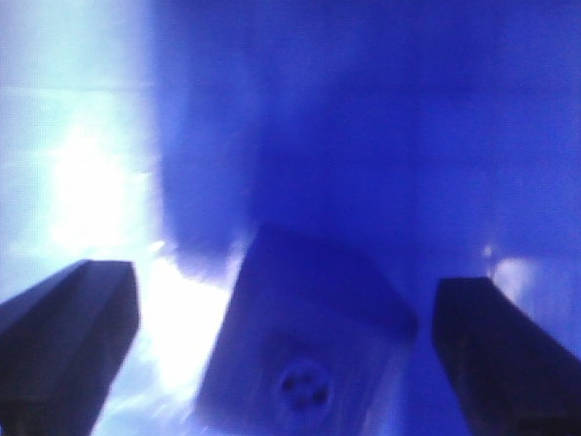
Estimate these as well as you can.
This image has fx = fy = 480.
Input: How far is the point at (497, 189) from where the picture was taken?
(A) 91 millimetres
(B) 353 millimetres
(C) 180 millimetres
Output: (C) 180 millimetres
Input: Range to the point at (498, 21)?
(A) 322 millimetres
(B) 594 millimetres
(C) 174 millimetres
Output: (C) 174 millimetres
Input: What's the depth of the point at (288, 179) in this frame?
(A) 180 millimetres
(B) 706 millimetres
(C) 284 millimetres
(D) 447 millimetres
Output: (A) 180 millimetres
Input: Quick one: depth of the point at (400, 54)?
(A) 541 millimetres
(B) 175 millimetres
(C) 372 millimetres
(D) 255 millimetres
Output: (B) 175 millimetres
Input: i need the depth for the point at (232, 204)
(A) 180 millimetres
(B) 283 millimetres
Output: (A) 180 millimetres
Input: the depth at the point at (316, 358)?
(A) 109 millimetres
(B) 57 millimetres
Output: (A) 109 millimetres
